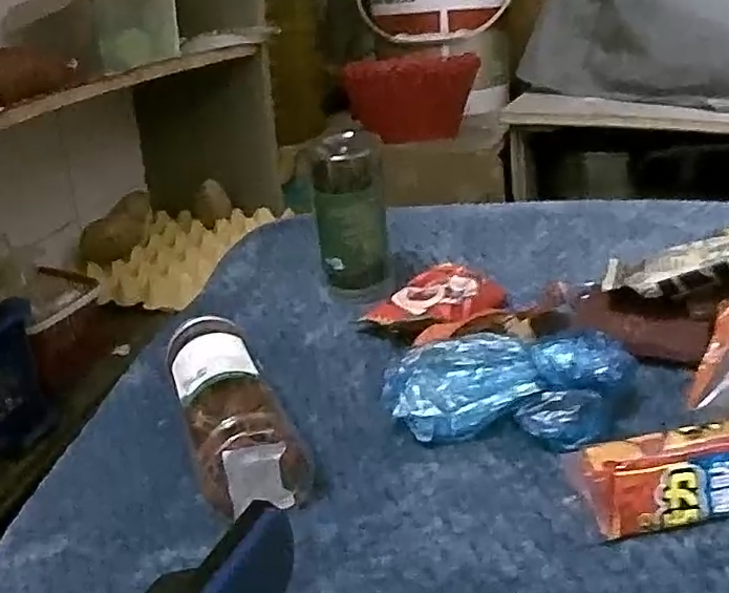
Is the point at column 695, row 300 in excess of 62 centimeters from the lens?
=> No
